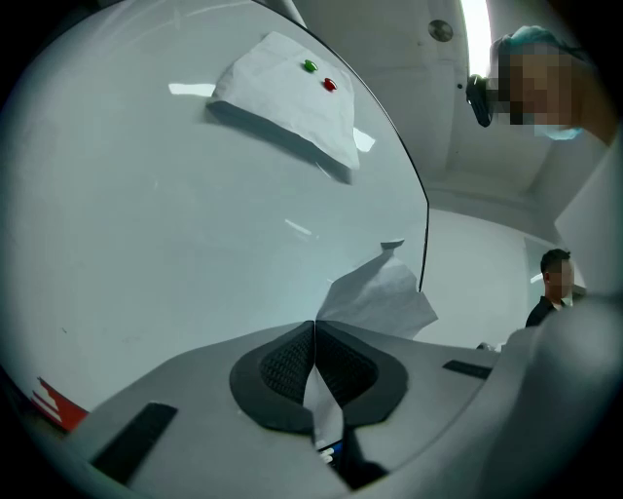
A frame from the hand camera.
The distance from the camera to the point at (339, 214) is 185mm.
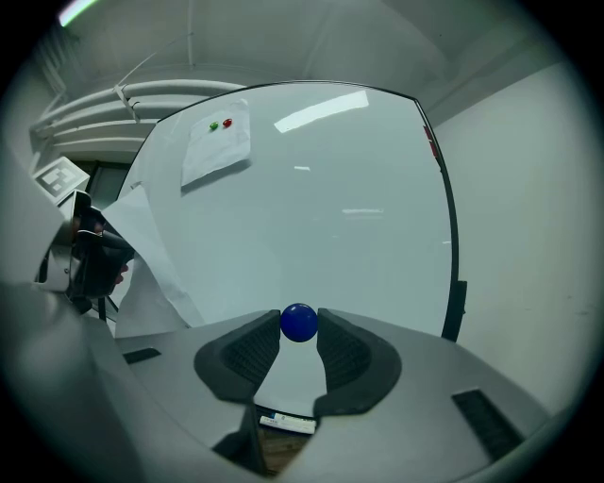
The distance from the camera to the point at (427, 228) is 217mm.
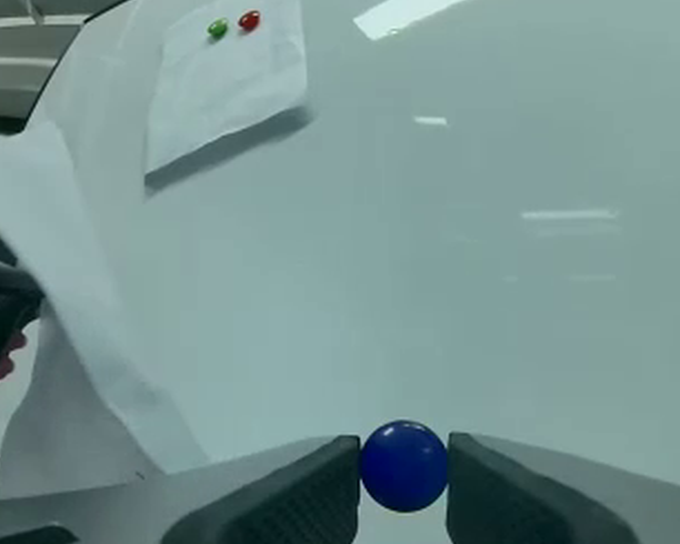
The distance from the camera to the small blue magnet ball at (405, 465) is 100mm.
